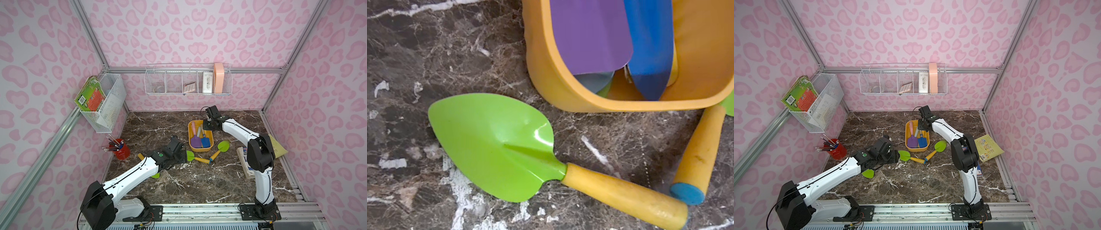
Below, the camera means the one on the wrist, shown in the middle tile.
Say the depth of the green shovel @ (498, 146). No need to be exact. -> 22 cm
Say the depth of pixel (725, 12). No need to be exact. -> 26 cm
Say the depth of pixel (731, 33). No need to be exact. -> 25 cm
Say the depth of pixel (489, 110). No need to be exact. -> 22 cm
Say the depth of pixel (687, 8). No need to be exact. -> 28 cm
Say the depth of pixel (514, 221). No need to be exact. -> 22 cm
